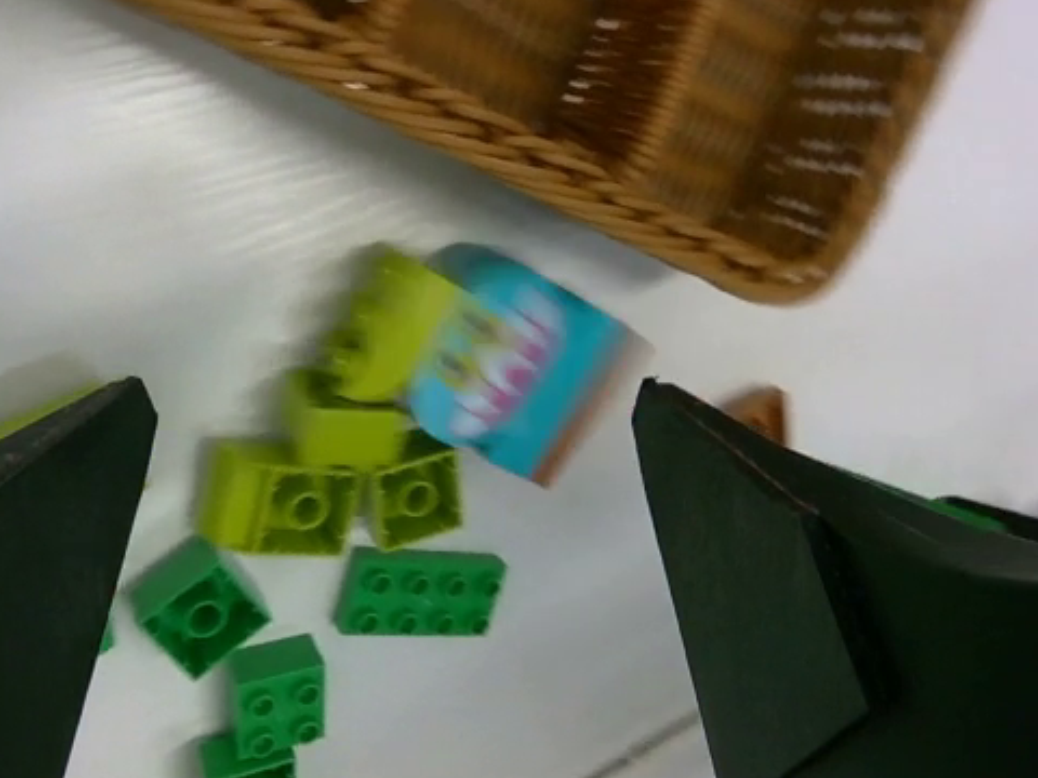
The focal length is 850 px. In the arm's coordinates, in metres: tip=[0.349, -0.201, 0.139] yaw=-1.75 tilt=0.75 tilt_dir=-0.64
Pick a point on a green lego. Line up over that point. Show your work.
Green lego: at (195, 606)
Spot straight below the gripper: (244, 272)
Gap right in the image ≈ -0.025 m
Gap up in the image ≈ -0.105 m
Image right, in the arm's axes = (cos(yaw), sin(yaw)) = (cos(-1.75), sin(-1.75)) = (-0.178, -0.984)
Image up, in the arm's axes = (-sin(yaw), cos(yaw)) = (0.984, -0.178)
Move = gap right × image right + gap up × image up = -0.025 × (-0.178, -0.984) + (-0.105) × (0.984, -0.178) = (-0.099, 0.043) m
New position = tip + move = (0.349, -0.201) + (-0.099, 0.043) = (0.250, -0.158) m
Distance to move = √((-0.099)² + 0.043²) = 0.108 m
Lined up before moving (within 0.02 m)? 0.108 ≥ 0.02, so no
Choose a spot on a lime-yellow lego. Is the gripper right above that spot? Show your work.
Lime-yellow lego: at (262, 506)
Spot straight below the gripper: (244, 272)
Gap right in the image ≈ -0.002 m
Gap up in the image ≈ -0.074 m
Image right, in the arm's axes = (cos(yaw), sin(yaw)) = (cos(-1.75), sin(-1.75)) = (-0.178, -0.984)
Image up, in the arm's axes = (-sin(yaw), cos(yaw)) = (0.984, -0.178)
Move = gap right × image right + gap up × image up = -0.002 × (-0.178, -0.984) + (-0.074) × (0.984, -0.178) = (-0.072, 0.015) m
New position = tip + move = (0.349, -0.201) + (-0.072, 0.015) = (0.277, -0.186) m
Distance to move = √((-0.072)² + 0.015²) = 0.074 m
Lined up (within 0.02 m)? 0.074 ≥ 0.02, so no
